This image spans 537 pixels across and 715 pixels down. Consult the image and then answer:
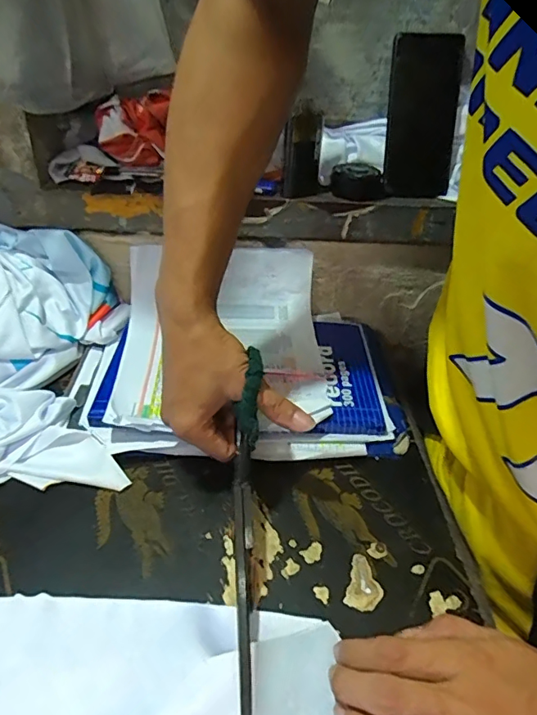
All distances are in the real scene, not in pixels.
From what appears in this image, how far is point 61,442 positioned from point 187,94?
0.311m

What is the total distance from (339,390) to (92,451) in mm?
248

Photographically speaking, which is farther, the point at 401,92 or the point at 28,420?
the point at 401,92

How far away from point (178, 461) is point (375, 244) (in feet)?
1.133

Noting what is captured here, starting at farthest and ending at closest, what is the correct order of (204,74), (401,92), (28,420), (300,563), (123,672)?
(401,92), (28,420), (300,563), (204,74), (123,672)

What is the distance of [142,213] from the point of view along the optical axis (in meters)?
0.561

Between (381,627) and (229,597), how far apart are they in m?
0.107

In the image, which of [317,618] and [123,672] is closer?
[123,672]

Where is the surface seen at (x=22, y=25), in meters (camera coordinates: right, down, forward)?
(-0.226, -0.305, 0.448)

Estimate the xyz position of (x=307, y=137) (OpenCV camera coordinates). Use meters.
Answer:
(0.042, -0.239, 0.530)

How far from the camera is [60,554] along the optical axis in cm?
37.3

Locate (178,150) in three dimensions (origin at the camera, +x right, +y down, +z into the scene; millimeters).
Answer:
(-67, -154, 361)

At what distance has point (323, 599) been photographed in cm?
35.1

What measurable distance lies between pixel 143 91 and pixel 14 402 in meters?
0.372

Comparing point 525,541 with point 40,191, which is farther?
point 40,191

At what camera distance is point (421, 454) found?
0.475 m

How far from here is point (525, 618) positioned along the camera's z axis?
0.360m

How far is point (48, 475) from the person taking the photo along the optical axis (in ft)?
1.412

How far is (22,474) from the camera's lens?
0.428 m

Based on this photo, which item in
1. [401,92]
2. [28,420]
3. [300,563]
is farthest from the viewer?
[401,92]

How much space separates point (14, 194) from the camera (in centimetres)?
55.1

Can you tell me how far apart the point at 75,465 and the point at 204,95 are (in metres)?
0.323

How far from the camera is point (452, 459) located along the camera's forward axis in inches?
16.46
